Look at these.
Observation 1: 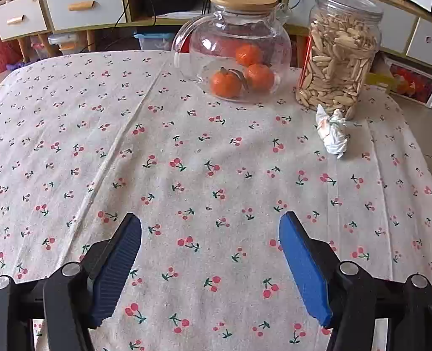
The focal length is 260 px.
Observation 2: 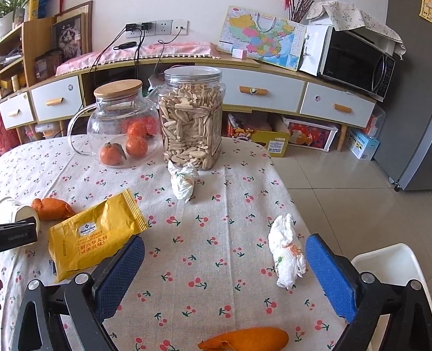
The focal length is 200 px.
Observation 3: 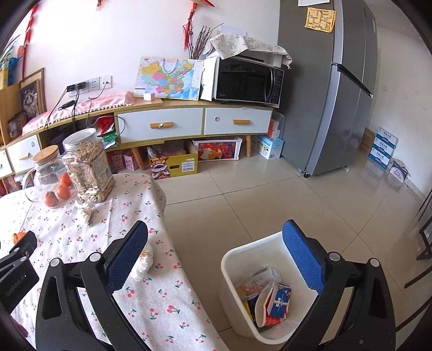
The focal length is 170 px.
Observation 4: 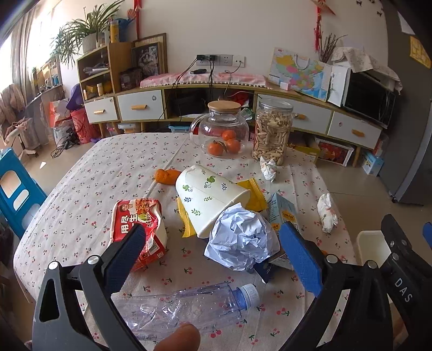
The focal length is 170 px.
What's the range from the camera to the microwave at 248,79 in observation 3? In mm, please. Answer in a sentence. The distance from the camera to the microwave at 248,79 in observation 3 is 819 mm.
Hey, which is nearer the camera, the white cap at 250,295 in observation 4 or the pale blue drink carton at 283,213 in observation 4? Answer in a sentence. The white cap at 250,295 in observation 4 and the pale blue drink carton at 283,213 in observation 4 differ in depth, and the closer of them is the white cap.
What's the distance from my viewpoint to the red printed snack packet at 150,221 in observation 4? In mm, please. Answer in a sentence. The z-distance from the camera to the red printed snack packet at 150,221 in observation 4 is 232 mm.
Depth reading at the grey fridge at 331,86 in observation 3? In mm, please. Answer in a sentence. By my estimate, the grey fridge at 331,86 in observation 3 is 706 mm from the camera.
